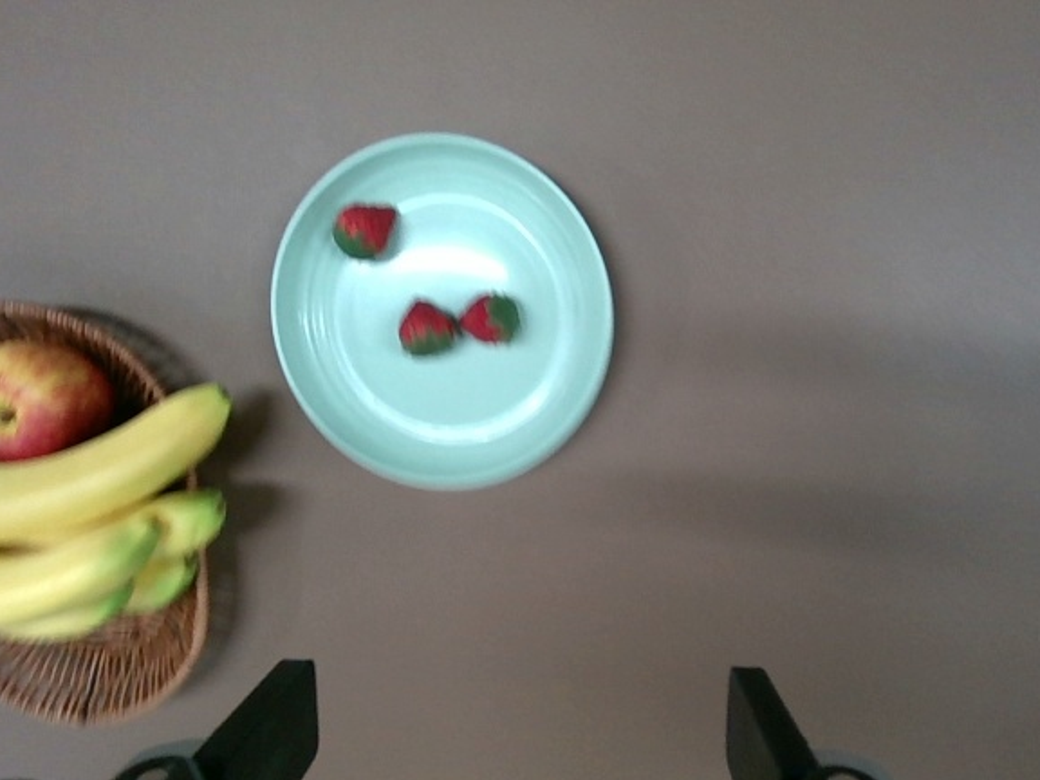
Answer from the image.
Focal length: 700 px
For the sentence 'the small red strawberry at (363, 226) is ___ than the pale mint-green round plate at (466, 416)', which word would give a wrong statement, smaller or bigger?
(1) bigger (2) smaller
(1) bigger
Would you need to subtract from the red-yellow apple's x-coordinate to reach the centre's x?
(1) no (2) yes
(1) no
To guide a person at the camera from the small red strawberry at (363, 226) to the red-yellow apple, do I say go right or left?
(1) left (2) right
(1) left
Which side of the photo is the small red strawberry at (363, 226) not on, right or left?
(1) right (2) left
(1) right
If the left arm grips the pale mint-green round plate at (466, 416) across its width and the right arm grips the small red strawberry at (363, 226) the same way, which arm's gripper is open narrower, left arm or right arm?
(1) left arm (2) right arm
(2) right arm
